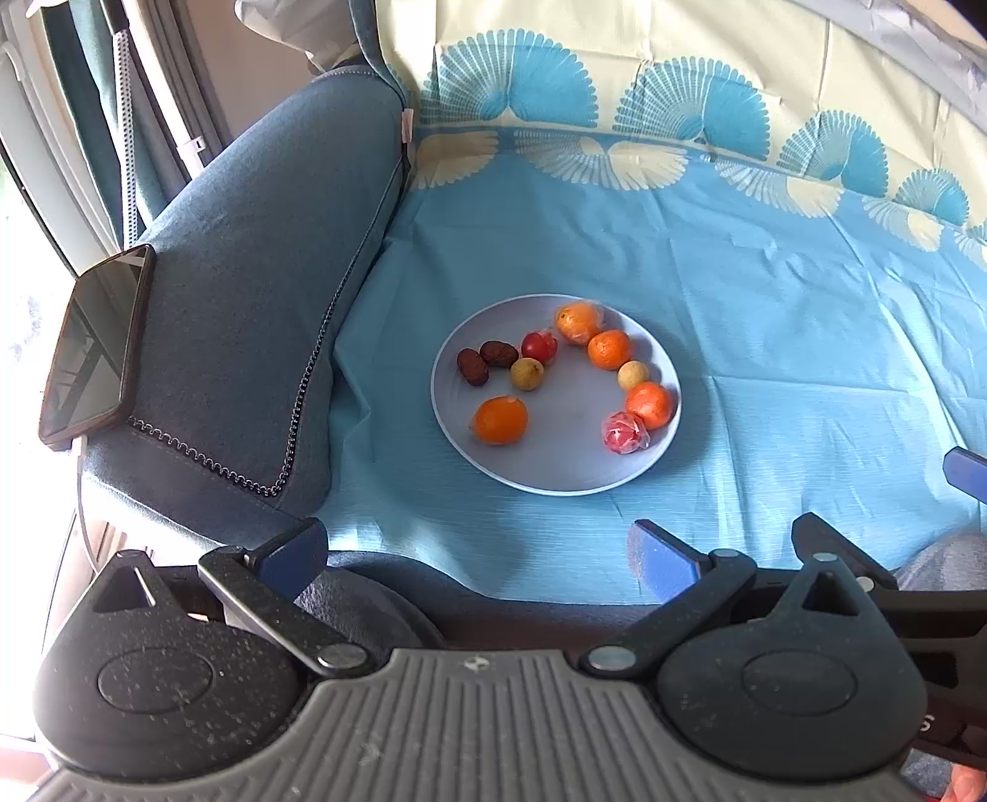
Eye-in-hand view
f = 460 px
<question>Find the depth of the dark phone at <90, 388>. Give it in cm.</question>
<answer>Around 19.2cm.</answer>
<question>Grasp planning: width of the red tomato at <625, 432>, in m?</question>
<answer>Around 0.032m.</answer>
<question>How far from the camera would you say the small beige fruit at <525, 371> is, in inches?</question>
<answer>Around 14.1in.</answer>
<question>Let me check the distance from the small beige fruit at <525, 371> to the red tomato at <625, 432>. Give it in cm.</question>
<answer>Around 9.2cm.</answer>
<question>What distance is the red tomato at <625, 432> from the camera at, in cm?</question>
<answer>Around 31.6cm.</answer>
